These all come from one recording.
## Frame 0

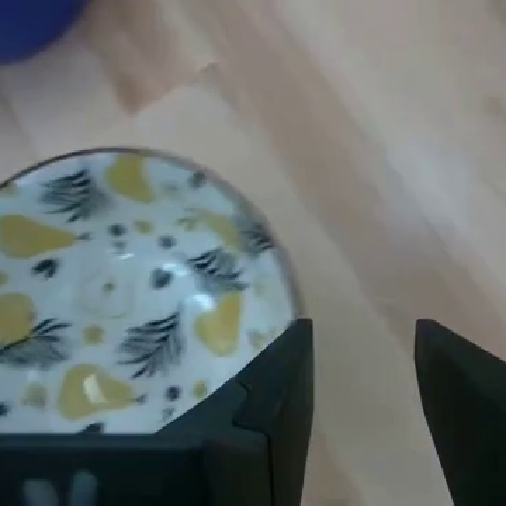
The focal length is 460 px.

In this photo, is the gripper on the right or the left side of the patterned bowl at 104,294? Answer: right
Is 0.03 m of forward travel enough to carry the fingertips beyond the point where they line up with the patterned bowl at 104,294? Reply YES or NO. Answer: NO
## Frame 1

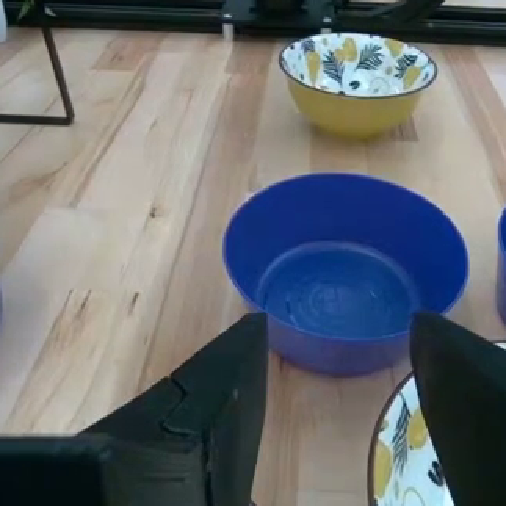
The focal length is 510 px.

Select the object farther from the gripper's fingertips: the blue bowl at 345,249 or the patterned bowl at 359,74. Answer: patterned bowl
